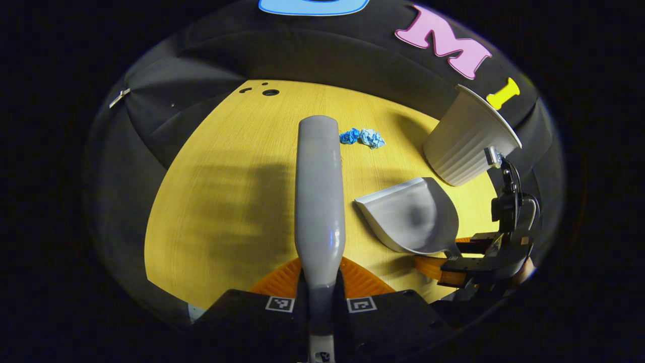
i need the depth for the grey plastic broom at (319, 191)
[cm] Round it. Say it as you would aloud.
Eleven centimetres
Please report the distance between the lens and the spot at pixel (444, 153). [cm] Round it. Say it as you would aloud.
Twenty-nine centimetres
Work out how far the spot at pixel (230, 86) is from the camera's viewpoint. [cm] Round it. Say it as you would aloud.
Thirty-eight centimetres
